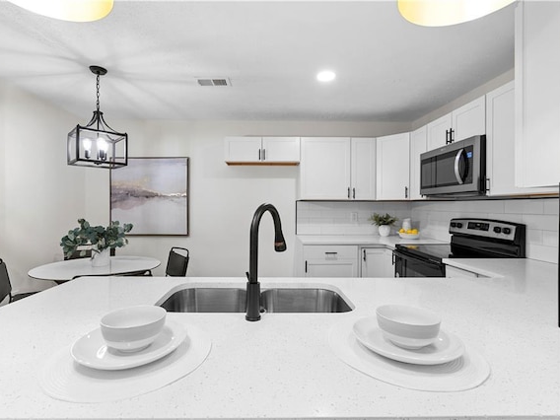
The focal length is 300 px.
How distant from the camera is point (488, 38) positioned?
80.2 inches

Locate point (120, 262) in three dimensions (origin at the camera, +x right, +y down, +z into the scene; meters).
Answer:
(-1.59, 0.53, 2.95)

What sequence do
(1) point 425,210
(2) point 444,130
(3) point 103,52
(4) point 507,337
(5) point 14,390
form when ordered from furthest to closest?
(1) point 425,210 > (2) point 444,130 > (3) point 103,52 > (4) point 507,337 > (5) point 14,390

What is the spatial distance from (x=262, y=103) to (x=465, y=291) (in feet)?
8.76

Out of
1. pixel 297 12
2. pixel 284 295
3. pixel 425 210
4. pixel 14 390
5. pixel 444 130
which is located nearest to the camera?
pixel 14 390

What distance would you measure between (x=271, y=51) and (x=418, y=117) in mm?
2431

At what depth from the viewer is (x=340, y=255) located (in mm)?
3314

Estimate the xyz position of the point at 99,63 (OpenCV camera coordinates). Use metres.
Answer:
(-1.42, -1.15, 2.32)

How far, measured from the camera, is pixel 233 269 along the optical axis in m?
3.98

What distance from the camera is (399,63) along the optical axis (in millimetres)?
2397

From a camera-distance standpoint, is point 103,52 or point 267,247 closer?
point 103,52

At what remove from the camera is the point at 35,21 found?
181cm

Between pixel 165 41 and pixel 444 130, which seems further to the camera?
pixel 444 130

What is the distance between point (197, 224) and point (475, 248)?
3.10m

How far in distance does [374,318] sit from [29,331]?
1.00 metres

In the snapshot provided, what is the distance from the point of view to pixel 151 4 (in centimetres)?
168

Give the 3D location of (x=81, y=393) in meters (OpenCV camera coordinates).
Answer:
(-0.39, 0.36, 0.57)

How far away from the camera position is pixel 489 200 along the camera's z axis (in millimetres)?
2680

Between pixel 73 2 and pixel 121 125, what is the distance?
11.2 feet

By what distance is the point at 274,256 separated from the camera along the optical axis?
13.1 ft

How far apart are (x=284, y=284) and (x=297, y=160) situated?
241 cm

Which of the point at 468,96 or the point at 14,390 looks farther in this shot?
the point at 468,96

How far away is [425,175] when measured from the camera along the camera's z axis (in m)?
2.88
